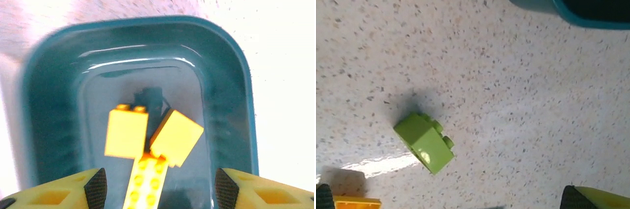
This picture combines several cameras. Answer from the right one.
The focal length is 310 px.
Q: Please report the distance between the lens and the small green brick at (425, 143). Use cm.
A: 20.3
Q: How wide is the small green brick at (425, 143) where the fingers would close on it? Use cm.
A: 2.6
Q: Before I go further, how long is the small green brick at (425, 143)? Use cm.
A: 4.2
